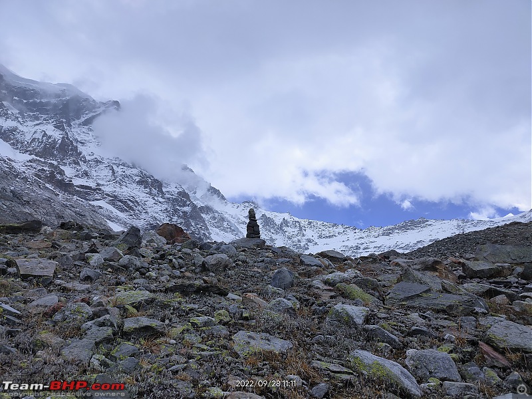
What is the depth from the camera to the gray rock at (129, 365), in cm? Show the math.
Opposite edges: (117, 364), (139, 364)
Actual span parallel to the image plane: about 35.5 cm
Apparent span = 139 - 117 = 22 px
Focal length: about 300 px
Depth = focal length * actual span / apparent span = 300 * 35.5 / 22 = 484.1 cm
